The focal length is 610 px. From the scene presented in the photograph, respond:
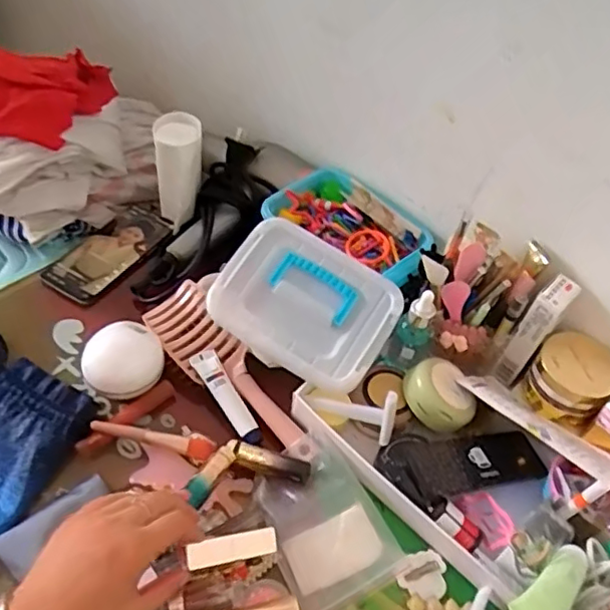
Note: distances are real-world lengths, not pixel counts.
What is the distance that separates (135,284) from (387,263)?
278 mm

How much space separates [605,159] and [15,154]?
1.970 ft

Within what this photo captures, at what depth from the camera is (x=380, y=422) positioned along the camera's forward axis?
550 millimetres

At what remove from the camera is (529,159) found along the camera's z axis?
1.784ft

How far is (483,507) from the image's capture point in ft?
1.737

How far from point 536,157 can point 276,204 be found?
0.896 ft

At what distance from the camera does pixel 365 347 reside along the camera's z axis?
0.572m

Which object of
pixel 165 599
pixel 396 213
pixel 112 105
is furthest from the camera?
pixel 112 105

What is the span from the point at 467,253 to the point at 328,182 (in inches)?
8.27

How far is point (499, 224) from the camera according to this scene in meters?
0.603

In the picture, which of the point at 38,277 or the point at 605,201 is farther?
the point at 38,277

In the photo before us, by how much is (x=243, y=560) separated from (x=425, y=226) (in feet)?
1.226

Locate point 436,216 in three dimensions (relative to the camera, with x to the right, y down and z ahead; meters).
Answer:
(0.142, -0.096, 0.655)

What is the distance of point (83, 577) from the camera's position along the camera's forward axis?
387 mm

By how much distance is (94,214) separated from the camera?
76.5 centimetres

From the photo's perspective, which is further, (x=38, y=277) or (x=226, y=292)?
(x=38, y=277)

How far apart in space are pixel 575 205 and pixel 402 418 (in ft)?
0.813

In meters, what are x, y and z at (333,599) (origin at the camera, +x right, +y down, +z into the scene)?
(0.023, 0.235, 0.485)

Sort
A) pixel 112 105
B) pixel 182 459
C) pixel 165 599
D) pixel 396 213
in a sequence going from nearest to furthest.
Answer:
pixel 165 599 < pixel 182 459 < pixel 396 213 < pixel 112 105

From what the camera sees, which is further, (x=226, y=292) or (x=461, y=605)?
(x=226, y=292)

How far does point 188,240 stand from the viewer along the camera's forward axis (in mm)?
689

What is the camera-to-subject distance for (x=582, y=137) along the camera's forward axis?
0.498 metres

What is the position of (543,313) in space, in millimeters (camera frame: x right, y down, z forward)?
(217, 8, 554)
